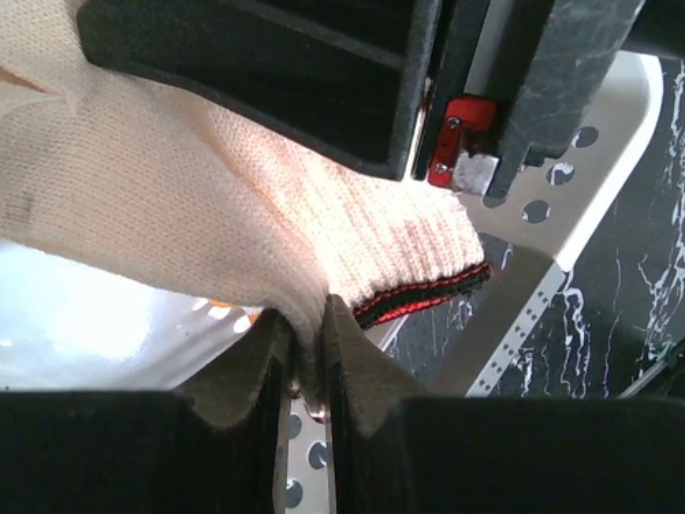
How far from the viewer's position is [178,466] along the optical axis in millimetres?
35

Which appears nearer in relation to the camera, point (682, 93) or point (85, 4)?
point (85, 4)

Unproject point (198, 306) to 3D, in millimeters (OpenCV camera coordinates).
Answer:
(-51, 18, 189)

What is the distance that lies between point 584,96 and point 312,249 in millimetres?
74

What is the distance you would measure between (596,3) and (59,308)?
0.160m

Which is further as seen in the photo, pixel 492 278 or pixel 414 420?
pixel 492 278

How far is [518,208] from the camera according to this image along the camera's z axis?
17.7 cm

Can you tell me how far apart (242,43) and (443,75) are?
0.045m

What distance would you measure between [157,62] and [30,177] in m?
0.037

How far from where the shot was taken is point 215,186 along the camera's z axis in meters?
0.126

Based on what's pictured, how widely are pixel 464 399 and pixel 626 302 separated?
0.408 m

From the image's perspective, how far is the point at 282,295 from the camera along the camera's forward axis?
12.4cm

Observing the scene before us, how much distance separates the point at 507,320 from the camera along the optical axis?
0.162 meters

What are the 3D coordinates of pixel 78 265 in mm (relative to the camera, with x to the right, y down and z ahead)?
(-81, 3, 160)

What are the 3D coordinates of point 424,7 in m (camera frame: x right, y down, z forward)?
(0.012, -0.037, 0.078)

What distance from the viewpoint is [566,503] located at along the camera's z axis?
31 millimetres

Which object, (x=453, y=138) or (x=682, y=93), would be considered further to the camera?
(x=682, y=93)

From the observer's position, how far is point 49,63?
112 mm

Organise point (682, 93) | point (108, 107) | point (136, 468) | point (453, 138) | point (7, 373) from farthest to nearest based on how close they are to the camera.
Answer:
point (682, 93), point (7, 373), point (108, 107), point (453, 138), point (136, 468)

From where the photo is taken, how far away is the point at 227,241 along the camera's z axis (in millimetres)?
124

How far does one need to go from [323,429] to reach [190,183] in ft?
0.317

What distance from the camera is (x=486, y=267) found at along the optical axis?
14.7cm

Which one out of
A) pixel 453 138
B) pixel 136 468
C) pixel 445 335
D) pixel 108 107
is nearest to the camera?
pixel 136 468
